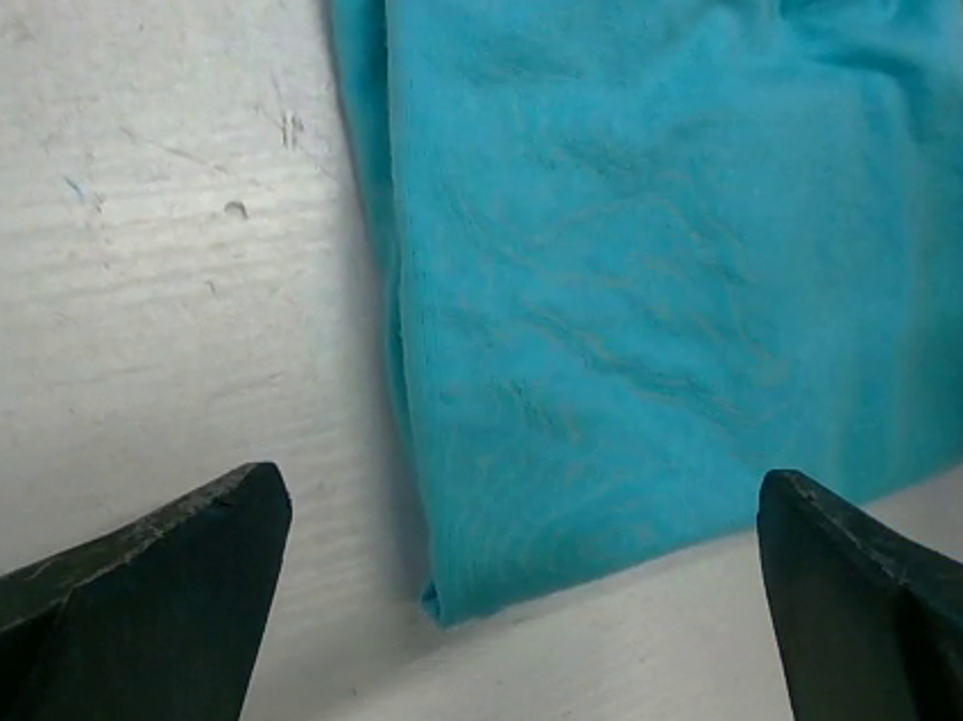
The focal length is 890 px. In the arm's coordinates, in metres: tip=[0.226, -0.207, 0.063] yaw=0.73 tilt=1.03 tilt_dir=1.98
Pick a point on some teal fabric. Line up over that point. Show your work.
Teal fabric: pixel (665, 89)
Spot straight below the gripper: (453, 481)
Offset right in the picture ≈ 0.046 m
Offset up in the picture ≈ 0.085 m
Picture right, in the arm's axes = (cos(yaw), sin(yaw)) = (cos(0.73), sin(0.73)) = (0.745, 0.667)
Picture up, in the arm's axes = (-sin(yaw), cos(yaw)) = (-0.667, 0.745)
Move = offset right · picture right + offset up · picture up = 0.046 · (0.745, 0.667) + 0.085 · (-0.667, 0.745) = (-0.022, 0.094) m
Goal = tip + move = (0.226, -0.207) + (-0.022, 0.094) = (0.204, -0.113) m
Length of the move = √((-0.022)² + 0.094²) = 0.097 m
Already lined up (within 0.02 m)? 0.097 ≥ 0.02, so no
